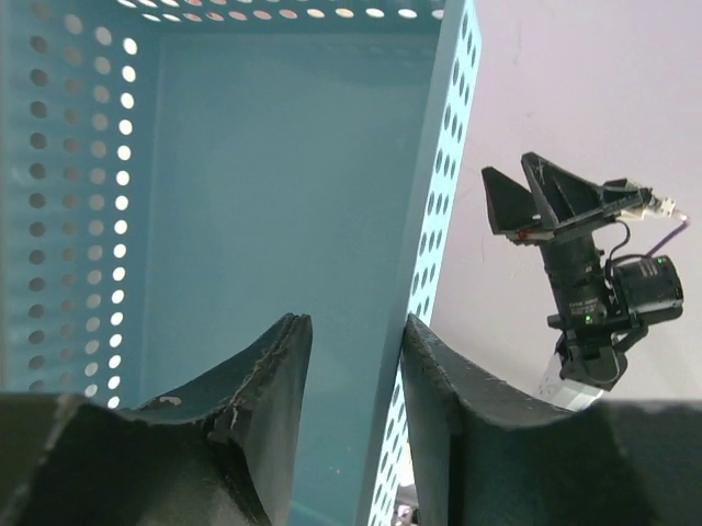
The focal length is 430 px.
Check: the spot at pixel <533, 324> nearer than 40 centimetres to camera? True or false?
false
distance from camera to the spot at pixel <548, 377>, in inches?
22 inches
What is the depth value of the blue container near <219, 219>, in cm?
25 centimetres
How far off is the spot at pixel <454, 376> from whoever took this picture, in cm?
9 centimetres
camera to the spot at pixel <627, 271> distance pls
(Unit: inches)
18 inches
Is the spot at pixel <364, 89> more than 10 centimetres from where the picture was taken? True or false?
true
